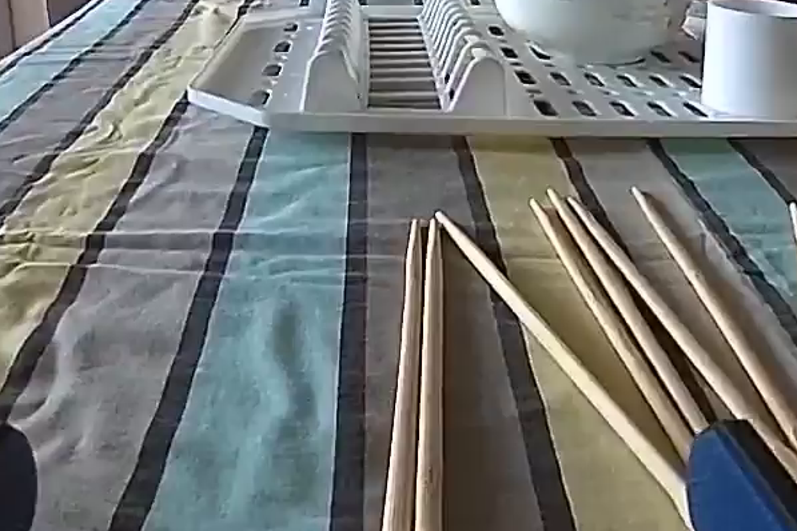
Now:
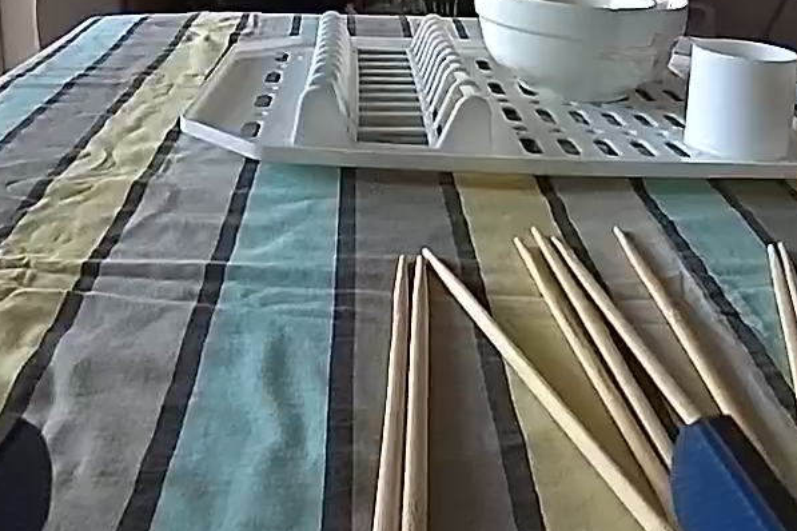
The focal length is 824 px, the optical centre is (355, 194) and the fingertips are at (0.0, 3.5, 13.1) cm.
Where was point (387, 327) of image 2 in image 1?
[401, 292]
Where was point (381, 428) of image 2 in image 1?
[394, 395]
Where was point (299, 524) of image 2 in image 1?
[309, 496]
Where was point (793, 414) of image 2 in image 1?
out of view
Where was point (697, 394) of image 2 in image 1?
[722, 356]
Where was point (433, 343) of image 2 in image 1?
[447, 308]
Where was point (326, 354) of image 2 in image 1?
[337, 320]
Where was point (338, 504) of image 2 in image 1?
[350, 475]
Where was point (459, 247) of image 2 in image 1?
[474, 210]
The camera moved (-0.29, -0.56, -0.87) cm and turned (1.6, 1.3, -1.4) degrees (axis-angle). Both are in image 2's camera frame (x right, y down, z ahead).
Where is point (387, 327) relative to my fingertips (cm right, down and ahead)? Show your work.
In image 1: (401, 292)
Lens distortion: too large to triangulate
Estimated depth: about 29.0 cm
Right of the camera = (x - centre x) * depth / focal length = (387 - 355) * 29.0 / 824 = 1.1 cm
Down from the camera = (y - centre y) * depth / focal length = (327 - 194) * 29.0 / 824 = 4.7 cm
Offset = (right, down, depth) - fingertips = (1.1, 4.7, 29.0) - (0.0, 3.5, 13.1) = (1.1, 1.2, 15.9) cm
Would the fingertips close on that exact spot? no
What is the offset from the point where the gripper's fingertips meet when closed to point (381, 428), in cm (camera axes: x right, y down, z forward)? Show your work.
In image 1: (394, 395)
Lens distortion: too large to triangulate
Estimated depth: about 23.7 cm
Right of the camera: about 0.7 cm
Down from the camera: about 6.9 cm
Offset = (right, down, depth) - fingertips = (0.7, 6.9, 23.7) - (0.0, 3.5, 13.1) = (0.7, 3.4, 10.6) cm
Would the fingertips close on that exact spot? no
